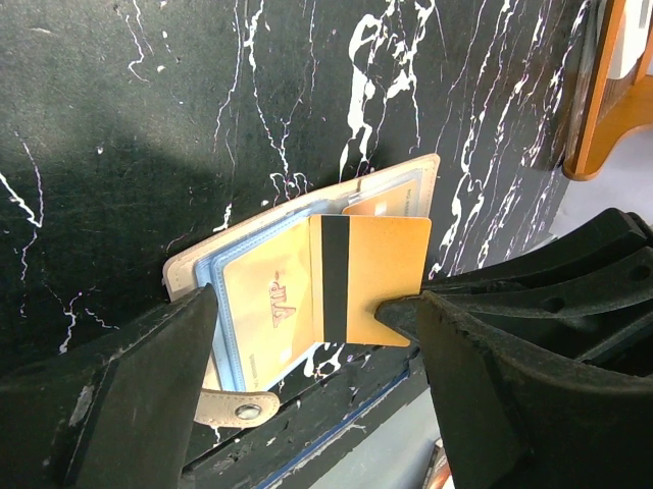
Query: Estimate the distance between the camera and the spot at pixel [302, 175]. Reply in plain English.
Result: It's 176mm away.
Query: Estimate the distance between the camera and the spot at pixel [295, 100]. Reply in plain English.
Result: It's 156mm away.
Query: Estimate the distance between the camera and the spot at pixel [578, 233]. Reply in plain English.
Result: It's 187mm away.
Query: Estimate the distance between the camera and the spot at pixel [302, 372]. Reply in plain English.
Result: It's 247mm away.
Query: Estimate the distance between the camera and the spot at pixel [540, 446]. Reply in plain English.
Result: It's 65mm away.
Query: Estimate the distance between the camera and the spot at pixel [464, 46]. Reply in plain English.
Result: It's 227mm away.
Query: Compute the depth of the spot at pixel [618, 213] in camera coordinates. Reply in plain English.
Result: Looks like 178mm.
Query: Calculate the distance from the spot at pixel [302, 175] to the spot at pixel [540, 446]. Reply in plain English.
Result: Around 135mm.
